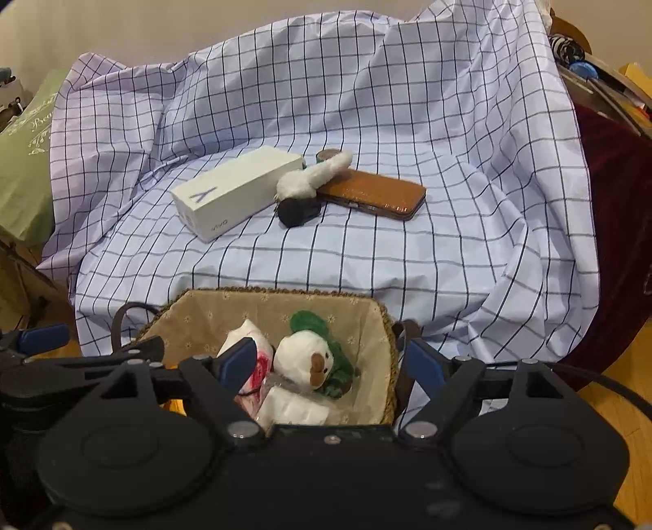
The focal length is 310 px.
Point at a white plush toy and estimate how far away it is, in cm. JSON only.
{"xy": [300, 183], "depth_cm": 37.8}
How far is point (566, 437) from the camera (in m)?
0.044
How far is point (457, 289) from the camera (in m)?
0.300
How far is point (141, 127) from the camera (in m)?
0.495
